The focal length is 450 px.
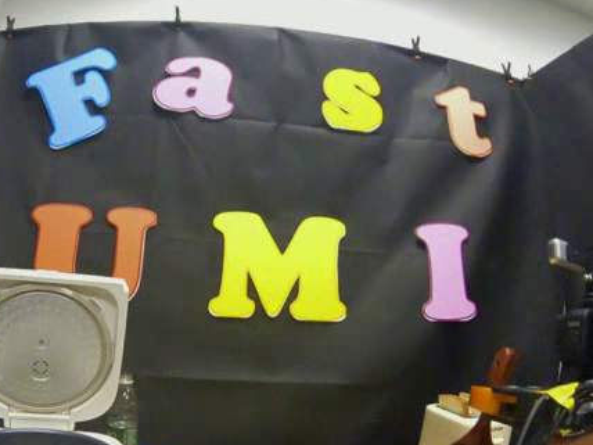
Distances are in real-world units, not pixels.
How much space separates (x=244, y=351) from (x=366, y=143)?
0.703m

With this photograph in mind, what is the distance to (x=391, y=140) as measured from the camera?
48.37 inches

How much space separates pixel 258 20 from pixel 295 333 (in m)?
1.132

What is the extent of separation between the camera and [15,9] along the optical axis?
1234mm

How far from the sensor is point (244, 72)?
1.214 meters

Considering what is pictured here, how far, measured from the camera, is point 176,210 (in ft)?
3.415

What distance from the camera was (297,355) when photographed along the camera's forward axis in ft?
3.245

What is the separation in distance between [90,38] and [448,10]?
141.7 centimetres

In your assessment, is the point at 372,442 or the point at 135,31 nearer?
the point at 372,442

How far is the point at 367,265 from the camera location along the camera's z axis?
1.100 meters

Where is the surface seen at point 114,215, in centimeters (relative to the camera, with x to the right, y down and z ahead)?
(-43.1, -2.8, 99.5)

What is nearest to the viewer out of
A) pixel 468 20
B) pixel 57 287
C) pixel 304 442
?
pixel 57 287

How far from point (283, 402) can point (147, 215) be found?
60.0 centimetres

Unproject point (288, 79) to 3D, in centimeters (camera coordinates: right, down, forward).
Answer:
(-0.1, -47.0, 123.0)

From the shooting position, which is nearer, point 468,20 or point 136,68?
point 136,68

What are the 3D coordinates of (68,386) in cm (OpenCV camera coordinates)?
(-30.6, 25.1, 50.5)

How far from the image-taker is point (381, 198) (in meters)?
1.162

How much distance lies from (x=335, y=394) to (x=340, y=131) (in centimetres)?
77.0

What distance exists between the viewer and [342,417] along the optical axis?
0.958m

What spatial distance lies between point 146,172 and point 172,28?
1.901 ft

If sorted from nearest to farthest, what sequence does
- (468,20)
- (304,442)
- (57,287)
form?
(57,287) → (304,442) → (468,20)

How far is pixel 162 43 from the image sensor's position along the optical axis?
3.936ft
